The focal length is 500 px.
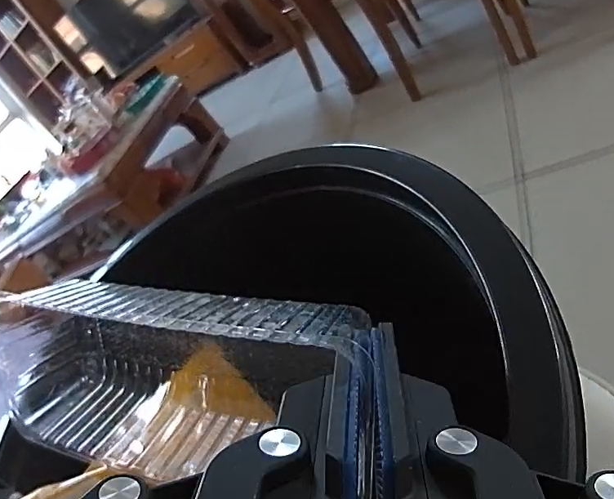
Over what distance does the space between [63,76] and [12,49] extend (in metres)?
0.624

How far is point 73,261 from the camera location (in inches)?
104.13

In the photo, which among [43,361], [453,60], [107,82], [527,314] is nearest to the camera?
[527,314]

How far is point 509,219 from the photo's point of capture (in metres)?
1.114

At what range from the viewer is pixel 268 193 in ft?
0.782

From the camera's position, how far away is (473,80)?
1.593 meters

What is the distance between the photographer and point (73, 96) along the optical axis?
4004 millimetres

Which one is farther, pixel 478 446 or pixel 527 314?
pixel 527 314

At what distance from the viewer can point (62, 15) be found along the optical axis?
146.20 inches

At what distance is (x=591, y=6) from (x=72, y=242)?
272.9cm

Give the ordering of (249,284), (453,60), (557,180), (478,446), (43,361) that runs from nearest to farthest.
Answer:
1. (478,446)
2. (43,361)
3. (249,284)
4. (557,180)
5. (453,60)

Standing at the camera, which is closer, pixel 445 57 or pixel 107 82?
pixel 445 57

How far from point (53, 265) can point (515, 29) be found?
2612mm

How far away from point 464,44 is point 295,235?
1.865 metres

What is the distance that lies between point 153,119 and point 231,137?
517 millimetres

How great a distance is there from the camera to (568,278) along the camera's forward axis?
91.7 centimetres

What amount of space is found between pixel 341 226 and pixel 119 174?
192.8 cm

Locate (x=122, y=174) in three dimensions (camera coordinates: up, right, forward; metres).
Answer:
(0.300, -0.763, 1.976)

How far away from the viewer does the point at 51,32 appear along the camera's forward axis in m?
3.639

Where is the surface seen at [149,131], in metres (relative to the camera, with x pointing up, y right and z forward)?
(0.516, -0.710, 2.135)

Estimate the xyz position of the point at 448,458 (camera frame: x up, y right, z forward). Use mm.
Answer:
(-33, 22, 73)

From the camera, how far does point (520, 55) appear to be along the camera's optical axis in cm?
153.0

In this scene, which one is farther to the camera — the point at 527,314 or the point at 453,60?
the point at 453,60
